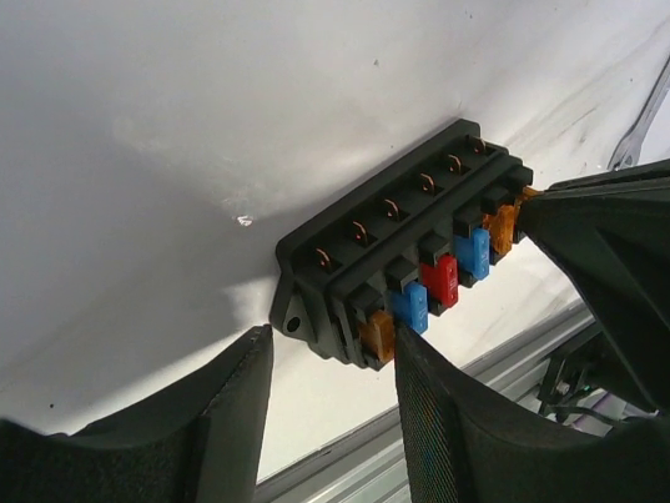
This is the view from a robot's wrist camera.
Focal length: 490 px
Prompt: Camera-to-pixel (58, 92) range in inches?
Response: 3.9

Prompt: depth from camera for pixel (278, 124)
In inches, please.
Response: 5.4

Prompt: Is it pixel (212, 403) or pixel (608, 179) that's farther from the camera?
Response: pixel (608, 179)

